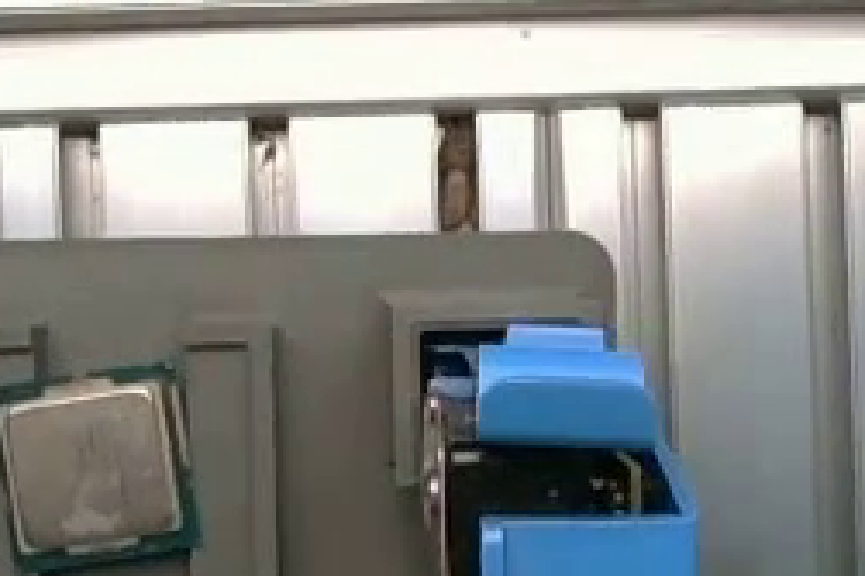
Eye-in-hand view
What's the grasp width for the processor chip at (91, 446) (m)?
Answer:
0.036 m
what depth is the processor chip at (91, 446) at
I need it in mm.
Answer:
270 mm
